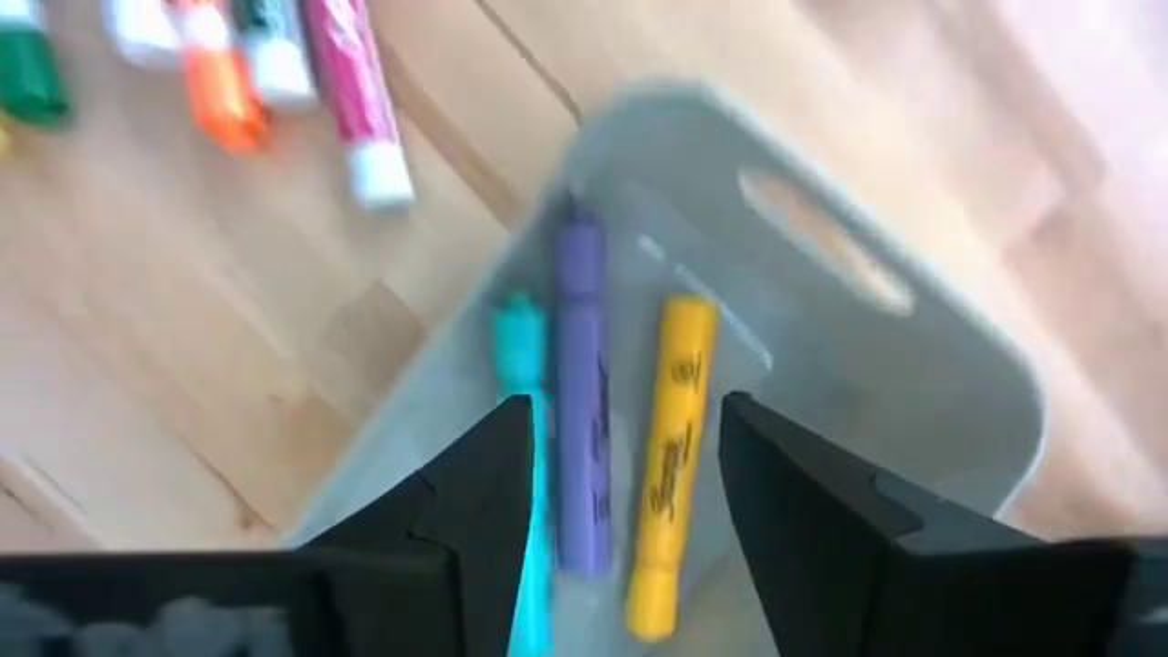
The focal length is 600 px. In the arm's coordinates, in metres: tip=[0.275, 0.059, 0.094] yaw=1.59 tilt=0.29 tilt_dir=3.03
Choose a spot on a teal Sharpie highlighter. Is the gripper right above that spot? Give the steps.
Teal Sharpie highlighter: pixel (521, 318)
Spot straight below the gripper: (604, 361)
Error right in the image ≈ -0.026 m
Error up in the image ≈ 0.014 m
Image right, in the arm's axes = (cos(yaw), sin(yaw)) = (cos(1.59), sin(1.59)) = (-0.019, 1.000)
Image up, in the arm's axes = (-sin(yaw), cos(yaw)) = (-1.000, -0.019)
Move = error right × image right + error up × image up = -0.026 × (-0.019, 1.000) + 0.014 × (-1.000, -0.019) = (-0.014, -0.026) m
Target = tip + move = (0.275, 0.059) + (-0.014, -0.026) = (0.261, 0.033) m
Distance to move = √((-0.014)² + (-0.026)²) = 0.030 m
Lined up (within 0.02 m)? 0.030 ≥ 0.02, so no
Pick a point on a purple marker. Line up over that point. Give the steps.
Purple marker: pixel (581, 395)
Spot straight below the gripper: (604, 361)
Error right in the image ≈ -0.007 m
Error up in the image ≈ -0.011 m
Image right, in the arm's axes = (cos(yaw), sin(yaw)) = (cos(1.59), sin(1.59)) = (-0.019, 1.000)
Image up, in the arm's axes = (-sin(yaw), cos(yaw)) = (-1.000, -0.019)
Move = error right × image right + error up × image up = -0.007 × (-0.019, 1.000) + (-0.011) × (-1.000, -0.019) = (0.011, -0.007) m
Target = tip + move = (0.275, 0.059) + (0.011, -0.007) = (0.286, 0.052) m
Distance to move = √(0.011² + (-0.007)²) = 0.013 m
Lined up before the move (within 0.02 m)? 0.013 < 0.02, so yes
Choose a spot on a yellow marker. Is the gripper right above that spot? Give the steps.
Yellow marker: pixel (690, 312)
Spot straight below the gripper: (604, 361)
Error right in the image ≈ 0.028 m
Error up in the image ≈ 0.015 m
Image right, in the arm's axes = (cos(yaw), sin(yaw)) = (cos(1.59), sin(1.59)) = (-0.019, 1.000)
Image up, in the arm's axes = (-sin(yaw), cos(yaw)) = (-1.000, -0.019)
Move = error right × image right + error up × image up = 0.028 × (-0.019, 1.000) + 0.015 × (-1.000, -0.019) = (-0.016, 0.028) m
Target = tip + move = (0.275, 0.059) + (-0.016, 0.028) = (0.259, 0.087) m
Distance to move = √((-0.016)² + 0.028²) = 0.032 m
Lined up (within 0.02 m)? 0.032 ≥ 0.02, so no
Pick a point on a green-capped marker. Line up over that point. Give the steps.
Green-capped marker: pixel (33, 101)
Spot straight below the gripper: (604, 361)
Error right in the image ≈ -0.172 m
Error up in the image ≈ 0.079 m
Image right, in the arm's axes = (cos(yaw), sin(yaw)) = (cos(1.59), sin(1.59)) = (-0.019, 1.000)
Image up, in the arm's axes = (-sin(yaw), cos(yaw)) = (-1.000, -0.019)
Move = error right × image right + error up × image up = -0.172 × (-0.019, 1.000) + 0.079 × (-1.000, -0.019) = (-0.076, -0.174) m
Target = tip + move = (0.275, 0.059) + (-0.076, -0.174) = (0.199, -0.115) m
Distance to move = √((-0.076)² + (-0.174)²) = 0.190 m
Lined up before the move (within 0.02 m)? 0.190 ≥ 0.02, so no
